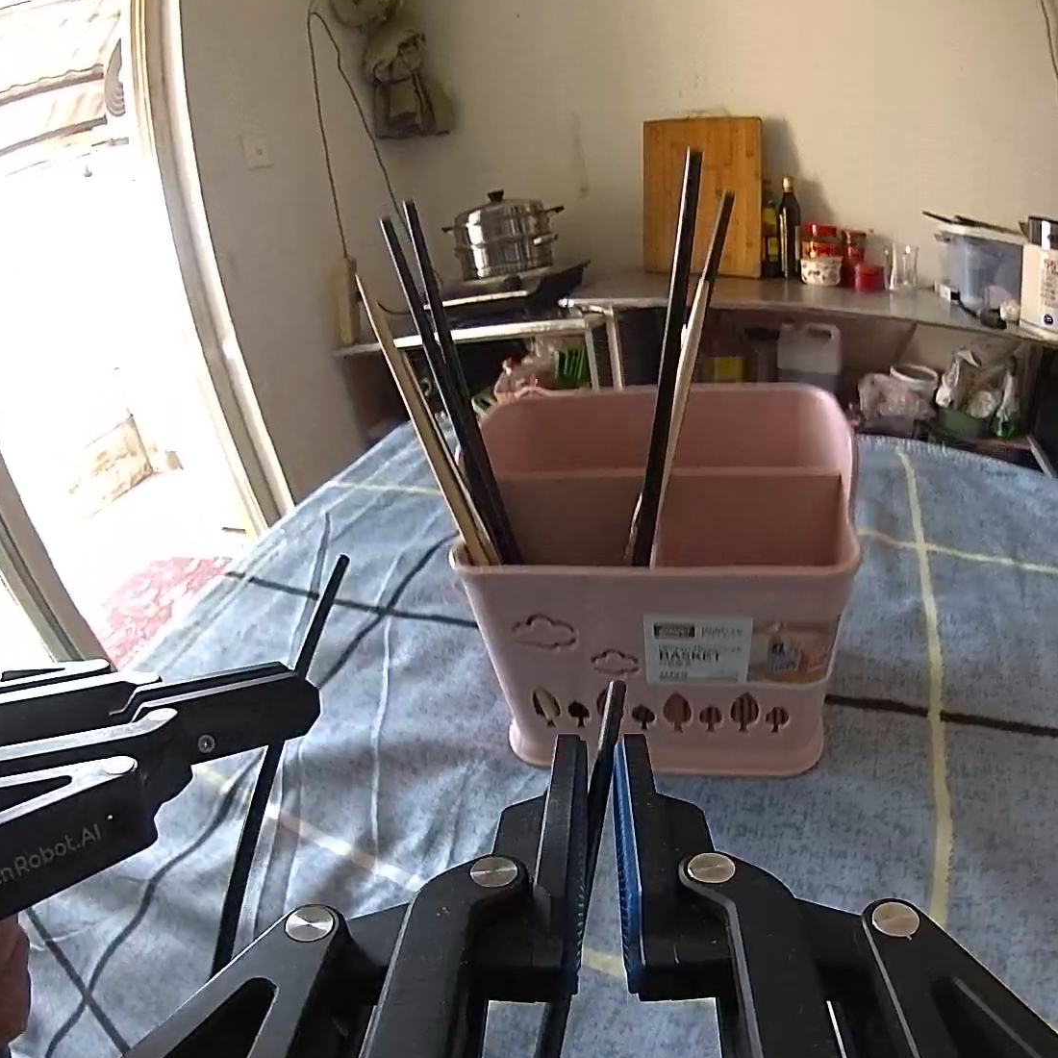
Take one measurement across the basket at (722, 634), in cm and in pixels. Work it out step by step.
Real size ≈ 13.4 cm
Edge pixels: (461, 579), (851, 579)
Size in pixels = 851 - 461 = 390 px
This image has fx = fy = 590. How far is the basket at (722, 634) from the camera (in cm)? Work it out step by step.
Depth = focal length × real size / size in pixels = 590 × 13.4 / 390 = 20.3 cm
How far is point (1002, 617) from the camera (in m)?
0.288
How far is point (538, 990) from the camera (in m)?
0.065
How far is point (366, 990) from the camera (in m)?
0.061
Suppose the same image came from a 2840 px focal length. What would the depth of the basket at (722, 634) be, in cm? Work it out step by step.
Depth = focal length × real size / size in pixels = 2840 × 13.4 / 390 = 97.6 cm
